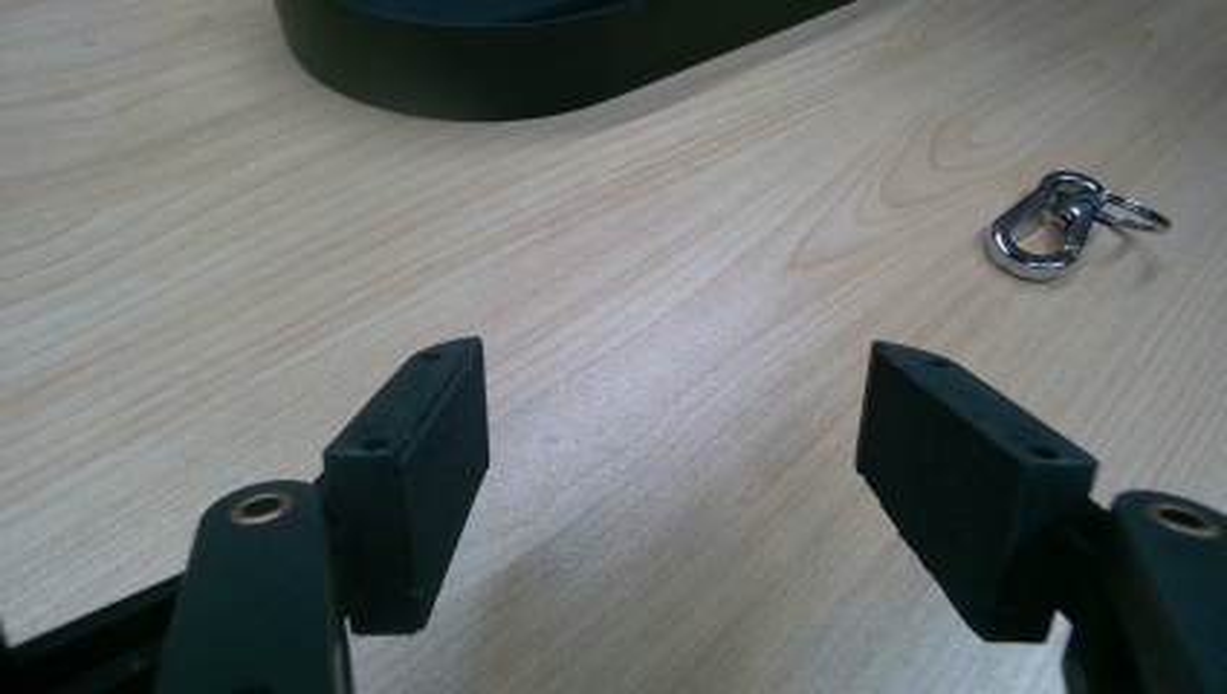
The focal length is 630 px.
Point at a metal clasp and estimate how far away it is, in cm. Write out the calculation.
Position in the image: (1072, 195)
Endpoints: (988, 253), (1121, 196)
Size in pixels = √((1121 - 988)² + (253 - 196)²) = 145 px
Physical size ≈ 4.3 cm
Depth = focal length · physical size / size in pixels = 630 · 4.3 / 145 = 18.7 cm
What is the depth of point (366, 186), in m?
0.18
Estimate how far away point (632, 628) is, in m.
0.11
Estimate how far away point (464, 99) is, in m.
0.20
